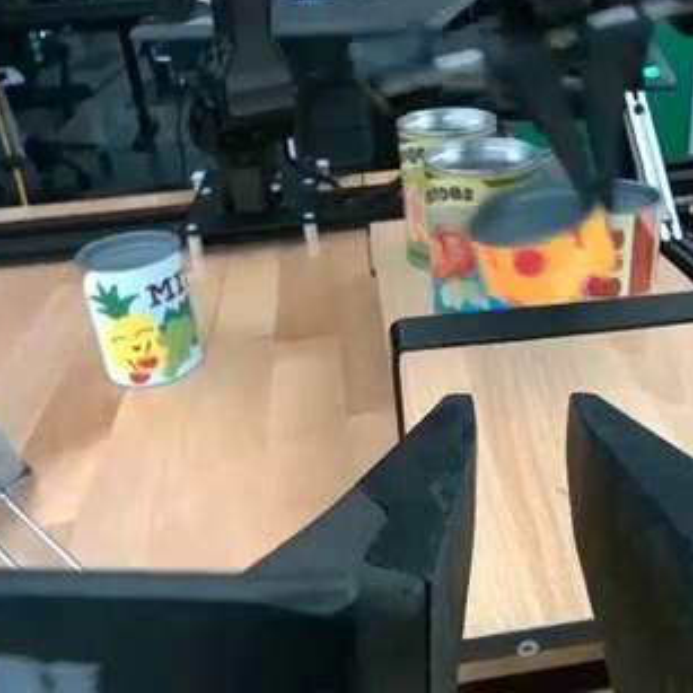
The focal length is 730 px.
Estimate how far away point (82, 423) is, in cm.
44.6
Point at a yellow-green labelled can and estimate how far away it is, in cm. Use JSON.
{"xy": [484, 165], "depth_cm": 40.8}
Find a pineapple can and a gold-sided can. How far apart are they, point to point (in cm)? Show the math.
Pineapple can: at (134, 265), depth ≈ 45.0 cm
Gold-sided can: at (434, 127), depth ≈ 47.7 cm
Gap across the image ≈ 20.6 cm
Depth gap = 47.7 - 45.0 = 2.7 cm
Distance = √(gap across the image² + depth gap²) = √(20.6² + 2.7²) = 20.8 cm
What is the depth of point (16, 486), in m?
0.385
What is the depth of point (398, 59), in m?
0.321
